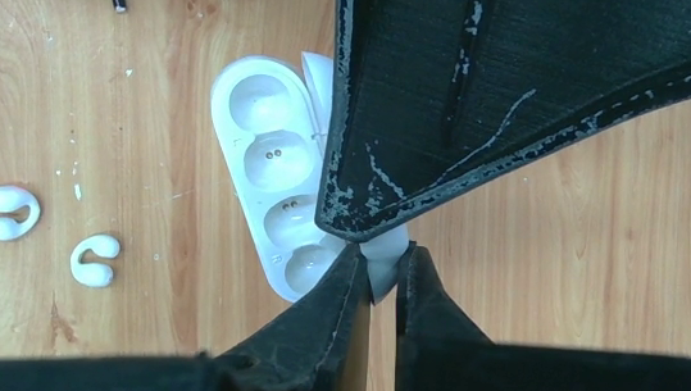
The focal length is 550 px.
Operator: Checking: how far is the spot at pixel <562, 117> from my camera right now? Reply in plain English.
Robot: Seen from the camera, the spot at pixel <562, 117> lies at a depth of 3.4 inches.
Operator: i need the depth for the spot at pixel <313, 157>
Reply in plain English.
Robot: From where the picture was taken, the spot at pixel <313, 157> is about 5.1 inches away.
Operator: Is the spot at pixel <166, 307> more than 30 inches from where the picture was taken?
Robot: Nope.
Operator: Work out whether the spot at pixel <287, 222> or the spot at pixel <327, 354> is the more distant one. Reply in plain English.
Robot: Seen from the camera, of the spot at pixel <287, 222> and the spot at pixel <327, 354> the further one is the spot at pixel <287, 222>.
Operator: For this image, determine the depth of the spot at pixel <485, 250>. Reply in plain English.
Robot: The spot at pixel <485, 250> sits 15.3 inches from the camera.
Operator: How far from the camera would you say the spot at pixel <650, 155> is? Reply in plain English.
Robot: The z-distance from the camera to the spot at pixel <650, 155> is 16.9 inches.
